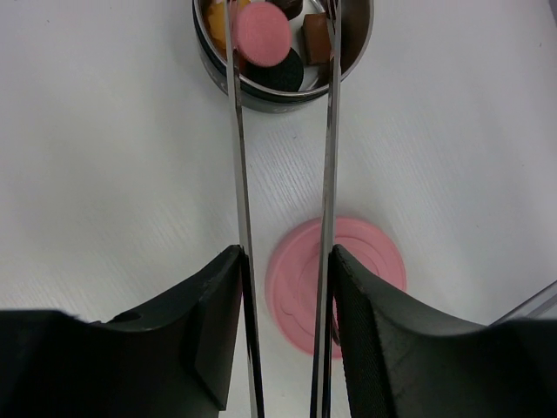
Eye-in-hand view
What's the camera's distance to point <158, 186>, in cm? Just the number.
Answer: 26.5
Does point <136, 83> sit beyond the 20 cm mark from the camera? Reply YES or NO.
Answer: YES
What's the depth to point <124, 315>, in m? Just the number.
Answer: 0.078
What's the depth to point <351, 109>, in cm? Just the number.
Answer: 29.3
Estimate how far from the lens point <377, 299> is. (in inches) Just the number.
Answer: 3.4
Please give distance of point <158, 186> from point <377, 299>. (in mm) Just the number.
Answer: 218
